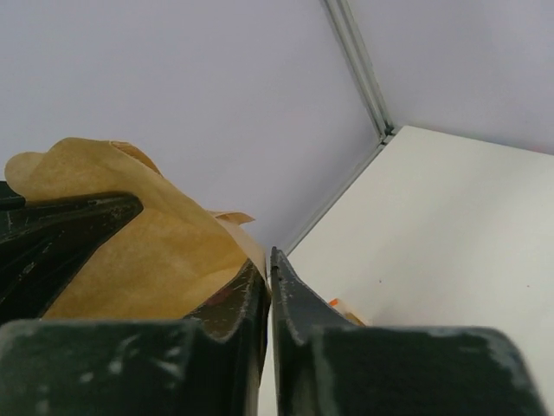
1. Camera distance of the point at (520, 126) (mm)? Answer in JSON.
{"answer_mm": 539}
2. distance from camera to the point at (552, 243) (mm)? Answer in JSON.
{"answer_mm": 450}
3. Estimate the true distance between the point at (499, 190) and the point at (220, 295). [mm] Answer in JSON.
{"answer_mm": 579}
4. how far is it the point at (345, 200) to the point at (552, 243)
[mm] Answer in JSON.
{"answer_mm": 340}
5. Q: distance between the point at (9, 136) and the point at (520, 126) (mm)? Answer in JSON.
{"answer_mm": 742}
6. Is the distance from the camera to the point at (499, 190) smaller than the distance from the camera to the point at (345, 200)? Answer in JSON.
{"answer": true}
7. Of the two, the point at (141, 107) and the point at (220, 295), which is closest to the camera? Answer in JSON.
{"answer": "point at (220, 295)"}
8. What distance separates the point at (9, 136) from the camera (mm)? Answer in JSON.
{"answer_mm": 428}
